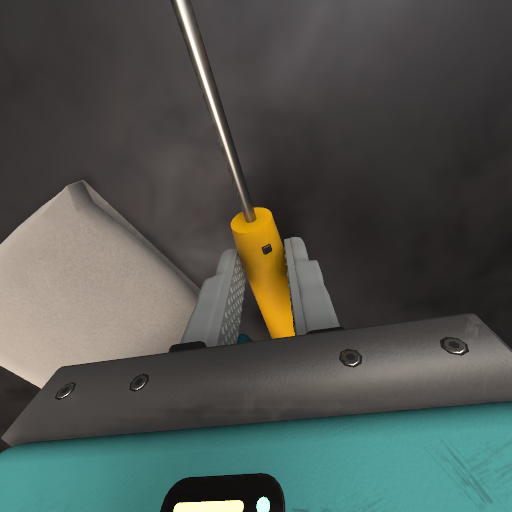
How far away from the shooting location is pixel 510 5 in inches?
5.05

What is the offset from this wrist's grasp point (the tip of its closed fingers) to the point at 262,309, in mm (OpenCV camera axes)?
(-1, 34, 15)

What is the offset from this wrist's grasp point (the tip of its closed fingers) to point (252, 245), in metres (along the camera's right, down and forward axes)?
(-0.007, -0.006, -0.025)

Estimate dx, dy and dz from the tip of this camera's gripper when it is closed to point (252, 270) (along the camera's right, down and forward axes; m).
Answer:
(-0.007, 0.007, -0.013)

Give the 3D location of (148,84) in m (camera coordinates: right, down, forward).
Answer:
(-0.063, -0.100, 0.150)

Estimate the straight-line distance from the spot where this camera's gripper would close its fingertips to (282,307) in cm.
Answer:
3.4

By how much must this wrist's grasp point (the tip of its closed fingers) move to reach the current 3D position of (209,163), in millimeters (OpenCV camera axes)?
(-36, -62, 17)

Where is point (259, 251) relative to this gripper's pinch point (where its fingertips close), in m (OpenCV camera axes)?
(-0.003, -0.003, -0.023)

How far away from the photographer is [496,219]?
0.592 ft

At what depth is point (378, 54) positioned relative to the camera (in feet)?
0.46

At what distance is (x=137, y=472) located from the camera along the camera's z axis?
4.5cm

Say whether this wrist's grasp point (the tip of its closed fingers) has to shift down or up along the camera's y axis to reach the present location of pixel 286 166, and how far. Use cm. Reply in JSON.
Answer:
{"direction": "up", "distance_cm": 6.0}

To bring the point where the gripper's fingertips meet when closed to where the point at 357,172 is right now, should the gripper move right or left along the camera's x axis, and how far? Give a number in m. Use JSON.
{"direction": "right", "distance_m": 0.062}

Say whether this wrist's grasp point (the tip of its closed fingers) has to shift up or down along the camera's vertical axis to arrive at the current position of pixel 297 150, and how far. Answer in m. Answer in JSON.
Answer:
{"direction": "up", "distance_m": 0.069}

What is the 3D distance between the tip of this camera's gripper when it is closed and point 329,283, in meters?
0.08

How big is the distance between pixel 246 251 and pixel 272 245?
1.4cm

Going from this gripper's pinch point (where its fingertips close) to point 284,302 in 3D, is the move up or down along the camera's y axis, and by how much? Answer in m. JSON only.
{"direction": "down", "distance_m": 0.028}

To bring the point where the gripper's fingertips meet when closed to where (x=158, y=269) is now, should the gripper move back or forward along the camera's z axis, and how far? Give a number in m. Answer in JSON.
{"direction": "forward", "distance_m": 0.041}

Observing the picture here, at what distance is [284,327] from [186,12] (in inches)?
6.35
